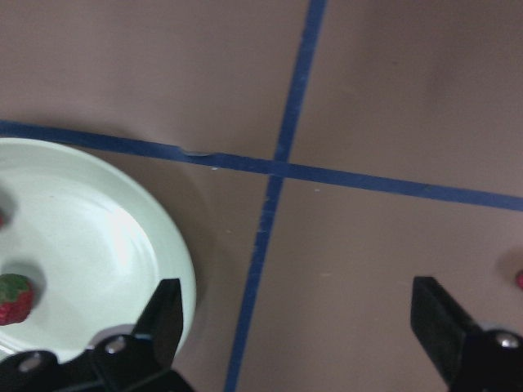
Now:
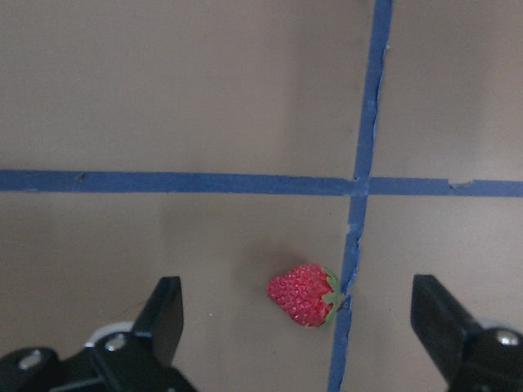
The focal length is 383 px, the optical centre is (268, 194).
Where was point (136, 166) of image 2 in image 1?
[465, 186]
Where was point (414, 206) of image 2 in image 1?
out of view
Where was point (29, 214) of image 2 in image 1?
[389, 208]
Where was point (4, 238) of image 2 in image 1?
[369, 222]
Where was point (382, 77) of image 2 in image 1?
out of view
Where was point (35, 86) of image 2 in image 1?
[422, 128]
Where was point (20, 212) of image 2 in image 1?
[384, 207]
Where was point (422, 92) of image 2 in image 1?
out of view
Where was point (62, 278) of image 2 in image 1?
[393, 252]
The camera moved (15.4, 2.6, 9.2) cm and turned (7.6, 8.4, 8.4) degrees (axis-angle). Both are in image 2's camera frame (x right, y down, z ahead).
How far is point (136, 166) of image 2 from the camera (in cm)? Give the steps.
Match in image 1: (465, 186)
Lens distortion: small
Corrected for the turn = (465, 186) rotated by (-7.6, -8.4, -8.4) degrees = (399, 213)
Shift in x = 399 - 136 = 263 px
Pixels from centre = 399 - 268 = 131 px
Depth = (focal length * move right - pixels from centre * move ahead) / shift = (383 * 15.4 - 131 * 9.2) / 263 = (5898.2 - 1205.2) / 263 = 4693 / 263 = 17.8 cm
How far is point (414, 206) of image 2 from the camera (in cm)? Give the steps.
Match in image 1: out of view, so can't triangulate
Depth by eye ~ 21.6 cm
